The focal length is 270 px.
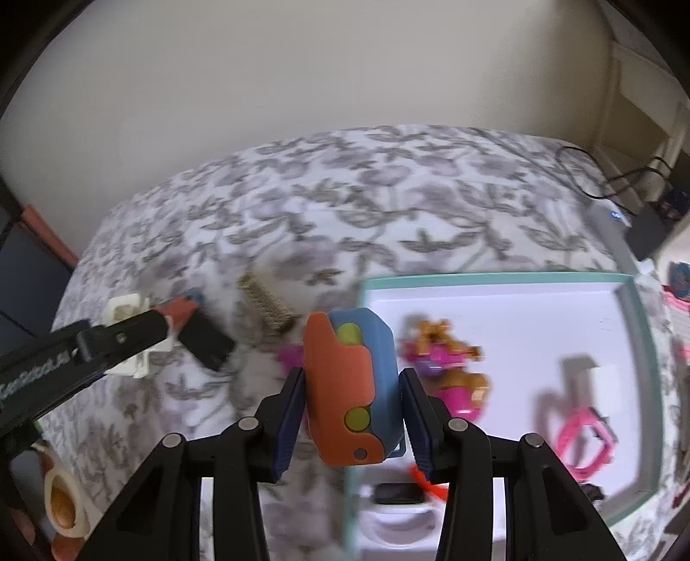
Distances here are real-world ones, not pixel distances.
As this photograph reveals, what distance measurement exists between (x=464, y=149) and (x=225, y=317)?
0.40 m

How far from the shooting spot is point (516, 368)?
0.18 meters

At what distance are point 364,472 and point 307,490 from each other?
0.05 metres

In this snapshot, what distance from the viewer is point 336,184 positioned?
324 mm

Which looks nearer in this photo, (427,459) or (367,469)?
(427,459)

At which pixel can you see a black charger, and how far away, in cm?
(207,340), 22.0 cm

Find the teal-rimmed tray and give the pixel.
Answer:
(497, 278)

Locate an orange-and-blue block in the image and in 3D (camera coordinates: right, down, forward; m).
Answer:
(349, 388), at (0.000, 0.034, 0.105)

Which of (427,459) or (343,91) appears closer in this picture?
(427,459)

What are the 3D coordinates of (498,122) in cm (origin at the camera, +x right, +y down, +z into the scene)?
(27.4, -33.5, 34.7)

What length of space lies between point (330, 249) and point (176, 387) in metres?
0.23

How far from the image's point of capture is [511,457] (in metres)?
0.06

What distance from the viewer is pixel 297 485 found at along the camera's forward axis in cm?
17.3

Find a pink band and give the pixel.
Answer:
[583,435]

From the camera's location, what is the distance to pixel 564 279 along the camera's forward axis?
7.29 inches

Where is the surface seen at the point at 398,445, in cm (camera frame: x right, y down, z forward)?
(2.1, 6.2, 10.4)

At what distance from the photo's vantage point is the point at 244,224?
0.32 m

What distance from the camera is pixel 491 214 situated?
0.842 feet

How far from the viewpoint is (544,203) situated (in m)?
0.25

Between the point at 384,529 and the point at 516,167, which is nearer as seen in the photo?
the point at 384,529

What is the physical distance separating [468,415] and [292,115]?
51.6 centimetres
